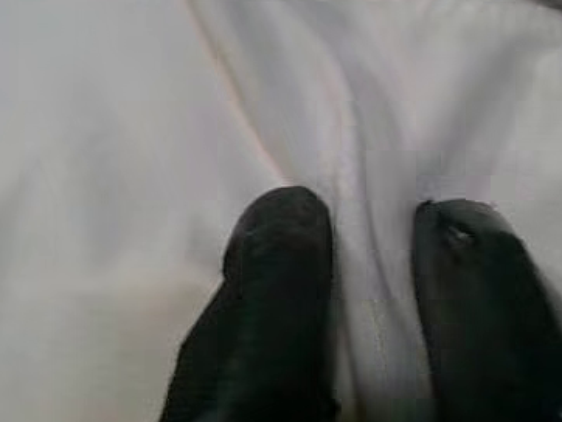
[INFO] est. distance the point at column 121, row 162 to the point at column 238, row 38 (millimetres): 31
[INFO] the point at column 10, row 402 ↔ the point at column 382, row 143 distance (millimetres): 72
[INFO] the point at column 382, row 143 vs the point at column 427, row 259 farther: point at column 382, row 143
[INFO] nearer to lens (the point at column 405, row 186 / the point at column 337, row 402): point at column 337, row 402
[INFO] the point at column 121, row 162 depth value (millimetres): 113
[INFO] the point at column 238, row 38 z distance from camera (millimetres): 116
